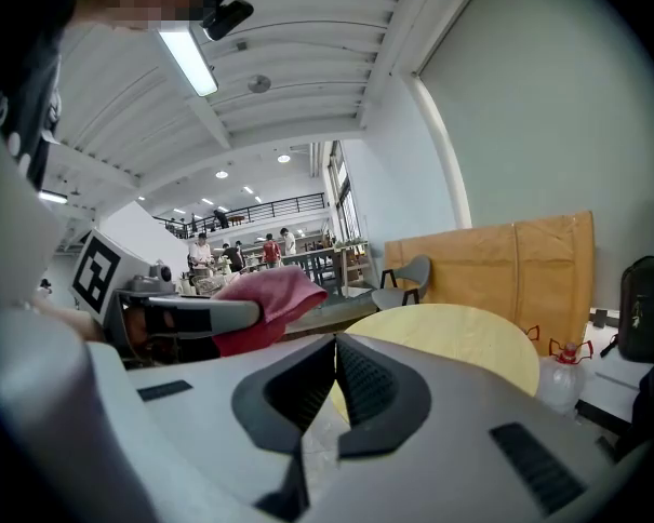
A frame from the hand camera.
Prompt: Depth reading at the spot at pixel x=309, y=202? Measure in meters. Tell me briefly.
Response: Its depth is about 4.35 m.

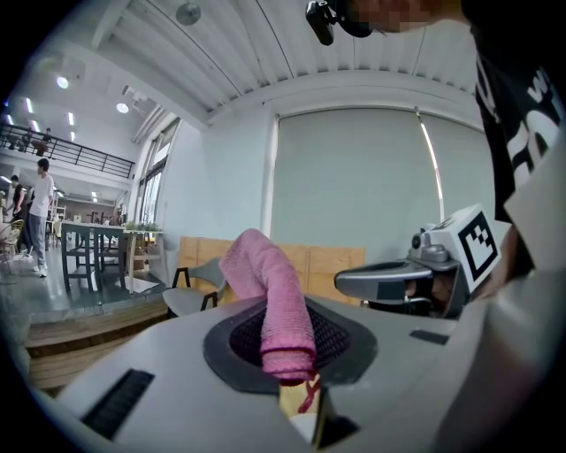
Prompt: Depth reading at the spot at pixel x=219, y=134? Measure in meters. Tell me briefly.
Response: Its depth is about 1.51 m.

